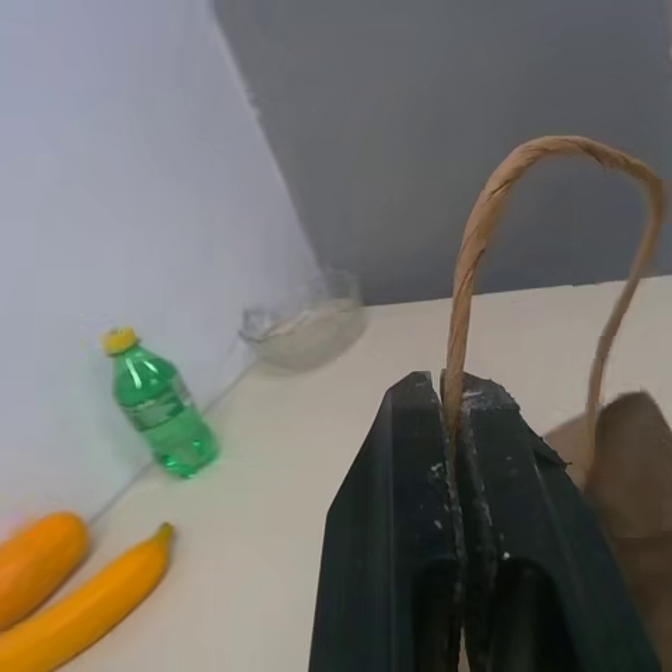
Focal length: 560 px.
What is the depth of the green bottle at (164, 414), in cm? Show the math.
True span ≈ 16.4 cm
Edges: (112, 330), (199, 469)
Span in the image = sqrt((199 - 112)^2 + (469 - 330)^2) = 164 px
Depth = focal length * true span / span in the image = 560 * 16.4 / 164 = 56.0 cm
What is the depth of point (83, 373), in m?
0.555
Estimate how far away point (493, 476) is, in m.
0.065
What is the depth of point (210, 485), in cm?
54.0
